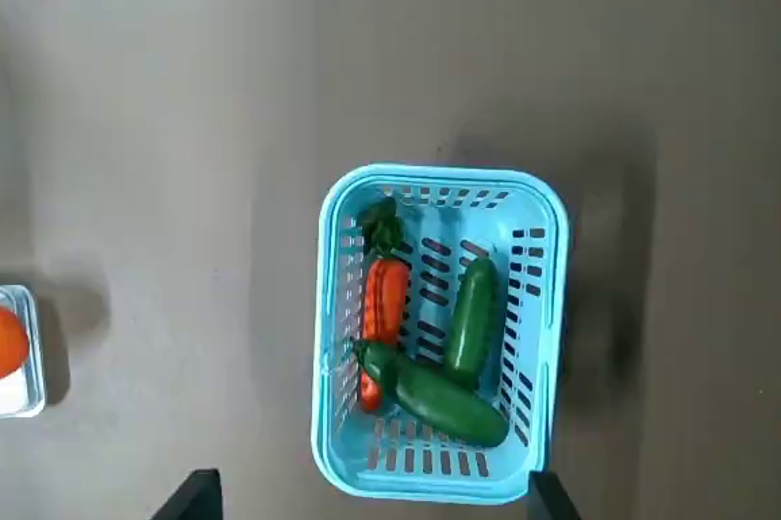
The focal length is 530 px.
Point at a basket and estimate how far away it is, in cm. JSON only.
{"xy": [433, 174], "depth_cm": 41.1}
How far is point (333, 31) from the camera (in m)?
0.548
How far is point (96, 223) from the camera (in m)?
0.574
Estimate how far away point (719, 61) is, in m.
0.543
